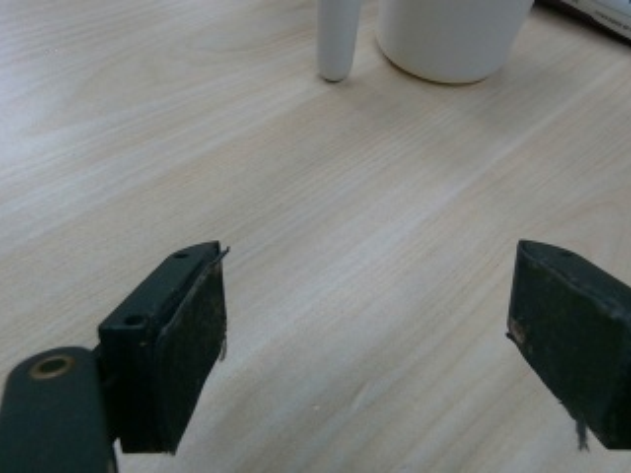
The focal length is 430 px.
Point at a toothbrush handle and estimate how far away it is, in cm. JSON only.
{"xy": [340, 52], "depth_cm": 19.8}
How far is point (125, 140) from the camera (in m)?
0.176
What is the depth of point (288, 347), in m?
0.132
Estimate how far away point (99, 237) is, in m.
0.148
